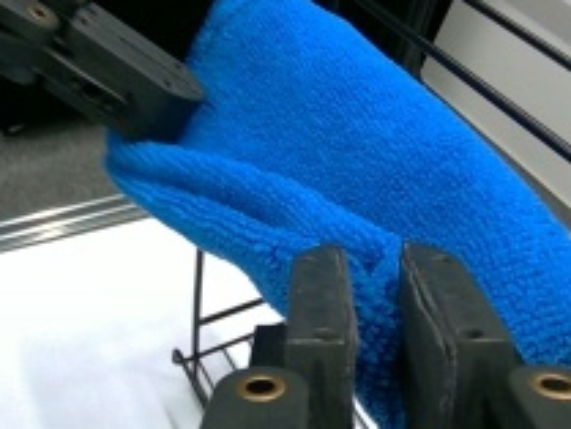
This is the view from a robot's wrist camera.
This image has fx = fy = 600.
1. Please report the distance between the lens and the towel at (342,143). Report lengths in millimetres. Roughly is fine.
Around 162 mm.
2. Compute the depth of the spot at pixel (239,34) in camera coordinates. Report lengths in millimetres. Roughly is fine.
Roughly 188 mm.
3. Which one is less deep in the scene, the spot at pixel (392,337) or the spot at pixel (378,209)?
the spot at pixel (392,337)
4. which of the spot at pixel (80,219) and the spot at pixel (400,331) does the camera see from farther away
It's the spot at pixel (80,219).
